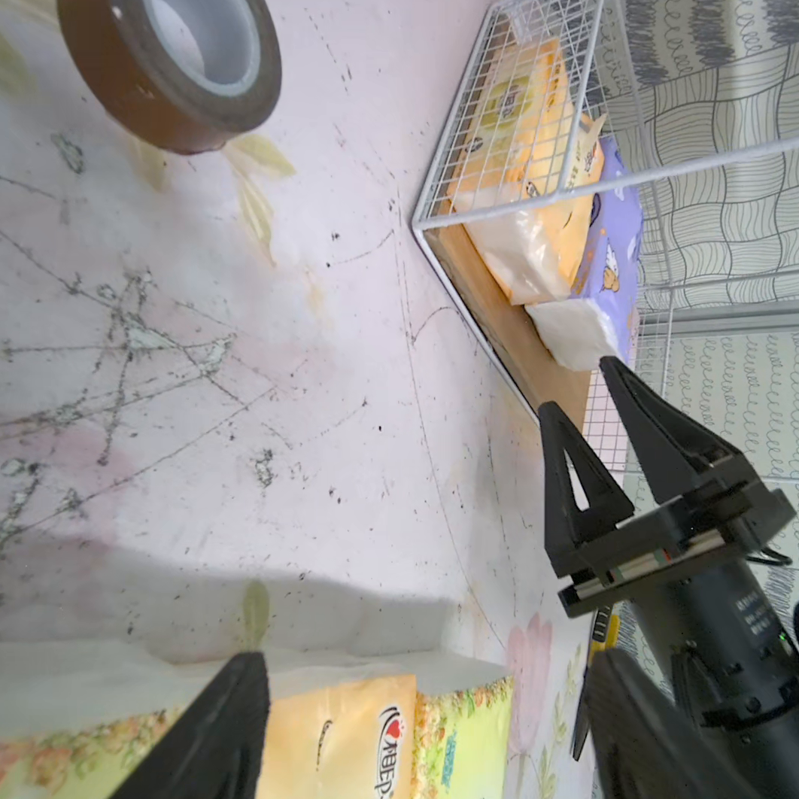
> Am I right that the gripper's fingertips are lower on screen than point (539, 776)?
no
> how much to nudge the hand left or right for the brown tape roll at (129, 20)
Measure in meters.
0.077 meters to the left
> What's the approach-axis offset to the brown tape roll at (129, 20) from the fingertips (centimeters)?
about 9.5 centimeters
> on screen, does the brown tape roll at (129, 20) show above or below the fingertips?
above
